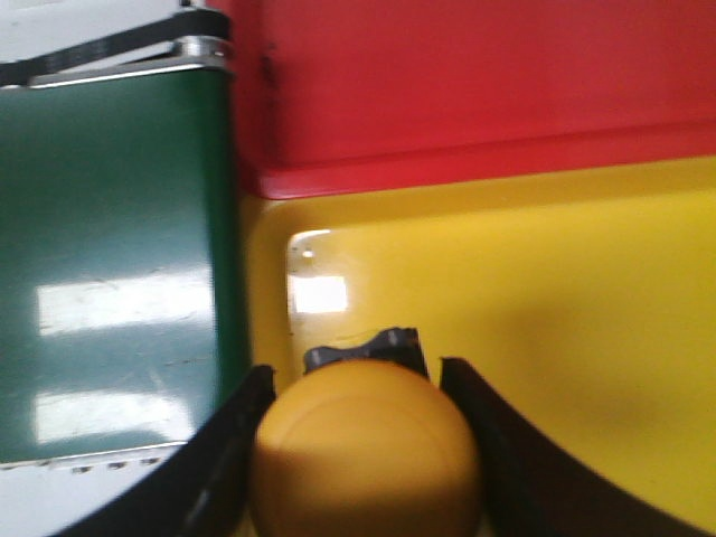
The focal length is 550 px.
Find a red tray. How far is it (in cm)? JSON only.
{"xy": [482, 90], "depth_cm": 29.1}
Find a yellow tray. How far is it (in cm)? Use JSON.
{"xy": [559, 313], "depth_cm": 28.1}
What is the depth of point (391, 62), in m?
0.298
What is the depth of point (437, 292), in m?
0.285
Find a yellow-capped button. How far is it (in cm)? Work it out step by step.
Pixel: (367, 452)
Opposite edges: (257, 431), (470, 431)
Size in pixels = 470 - 257 = 213 px
Actual size ~ 3.4 cm
Depth = focal length * actual size / size in pixels = 550 * 3.4 / 213 = 8.8 cm
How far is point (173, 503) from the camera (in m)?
0.068
